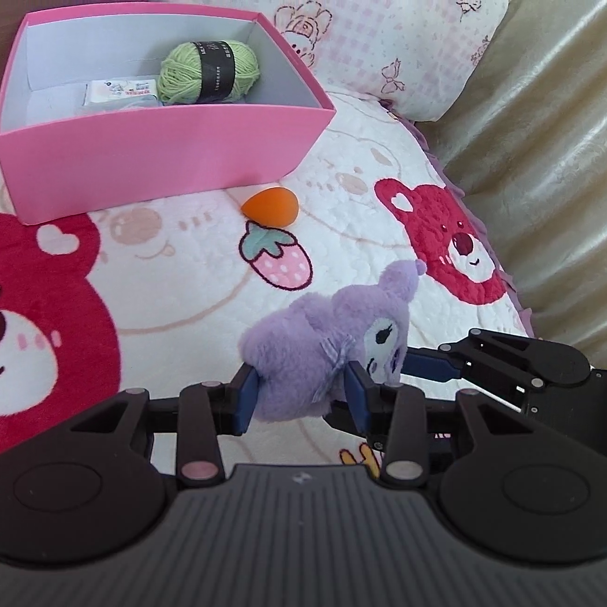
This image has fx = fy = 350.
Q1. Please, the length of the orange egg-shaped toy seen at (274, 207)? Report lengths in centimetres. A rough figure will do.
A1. 5 centimetres.

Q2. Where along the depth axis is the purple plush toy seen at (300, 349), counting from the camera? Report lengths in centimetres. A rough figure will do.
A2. 15 centimetres, roughly.

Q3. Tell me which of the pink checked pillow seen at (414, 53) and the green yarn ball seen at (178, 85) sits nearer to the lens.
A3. The green yarn ball, it seems.

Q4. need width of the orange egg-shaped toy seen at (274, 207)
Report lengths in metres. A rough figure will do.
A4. I'd put it at 0.04 metres.

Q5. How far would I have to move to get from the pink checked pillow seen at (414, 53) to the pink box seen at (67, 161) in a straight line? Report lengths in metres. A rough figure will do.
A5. 0.57 metres or so.

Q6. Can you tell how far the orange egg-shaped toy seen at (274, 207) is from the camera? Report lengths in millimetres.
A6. It's 317 millimetres away.

